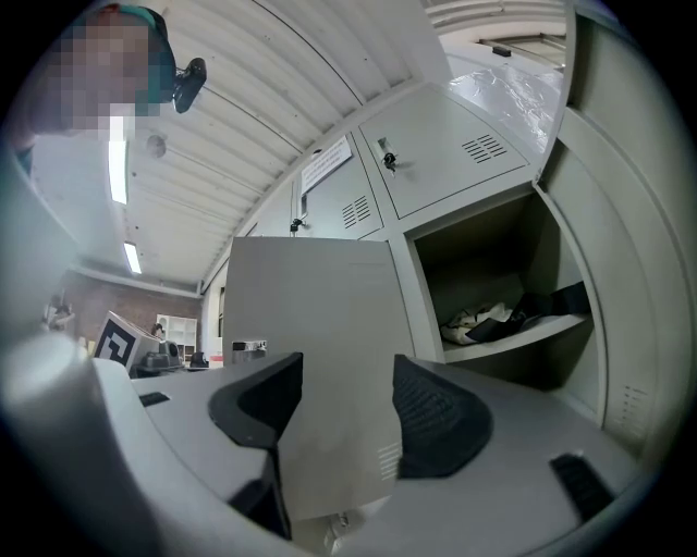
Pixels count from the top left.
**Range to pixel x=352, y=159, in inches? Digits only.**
16.0

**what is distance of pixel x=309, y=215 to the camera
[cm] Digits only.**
46.2

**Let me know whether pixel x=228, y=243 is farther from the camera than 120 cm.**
Yes.

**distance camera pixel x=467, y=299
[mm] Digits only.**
482

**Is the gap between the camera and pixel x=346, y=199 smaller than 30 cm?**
No.

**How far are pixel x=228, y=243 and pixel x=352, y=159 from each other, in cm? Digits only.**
282.0

